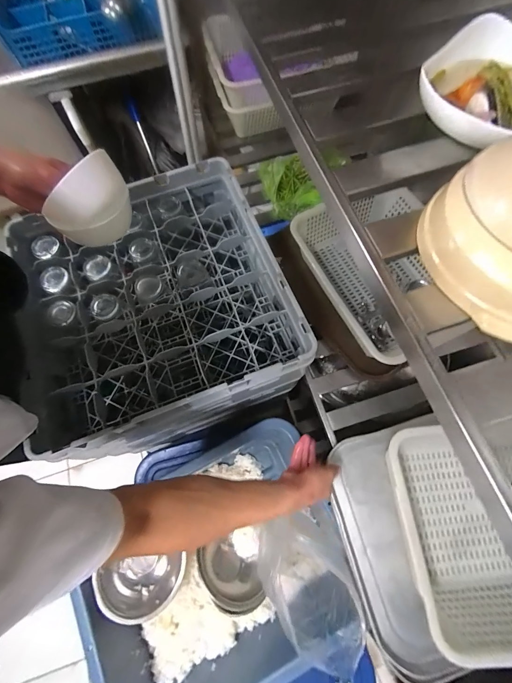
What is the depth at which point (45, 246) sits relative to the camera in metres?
0.601

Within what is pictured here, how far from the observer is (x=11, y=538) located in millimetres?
197

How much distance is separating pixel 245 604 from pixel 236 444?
0.302m

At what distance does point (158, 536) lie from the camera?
1.149ft

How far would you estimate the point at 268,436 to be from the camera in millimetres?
807

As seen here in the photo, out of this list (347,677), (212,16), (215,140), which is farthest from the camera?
(215,140)

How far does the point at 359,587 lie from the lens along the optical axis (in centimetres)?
53.0

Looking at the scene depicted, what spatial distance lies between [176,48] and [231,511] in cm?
107.1

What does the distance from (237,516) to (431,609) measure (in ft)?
1.032

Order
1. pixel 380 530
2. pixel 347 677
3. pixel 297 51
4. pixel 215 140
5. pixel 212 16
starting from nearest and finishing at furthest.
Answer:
pixel 297 51
pixel 380 530
pixel 347 677
pixel 212 16
pixel 215 140

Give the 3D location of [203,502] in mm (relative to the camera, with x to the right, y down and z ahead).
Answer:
(-71, 209, 392)

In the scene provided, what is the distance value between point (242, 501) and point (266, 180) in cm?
79.9

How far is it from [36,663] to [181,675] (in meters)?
0.981

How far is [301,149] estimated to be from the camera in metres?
0.332

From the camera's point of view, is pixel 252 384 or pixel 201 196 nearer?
pixel 252 384

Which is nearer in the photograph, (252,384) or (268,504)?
(268,504)

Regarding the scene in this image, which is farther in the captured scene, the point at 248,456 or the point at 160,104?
the point at 160,104

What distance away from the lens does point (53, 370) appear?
22.21 inches

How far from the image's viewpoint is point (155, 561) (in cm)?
64.6

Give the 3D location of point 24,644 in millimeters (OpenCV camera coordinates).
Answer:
(-917, 1184, 1160)

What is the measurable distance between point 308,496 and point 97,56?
112.0 cm

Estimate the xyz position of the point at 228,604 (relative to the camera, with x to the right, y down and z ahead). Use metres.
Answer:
(-0.057, 0.508, 0.593)

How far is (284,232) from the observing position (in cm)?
87.1
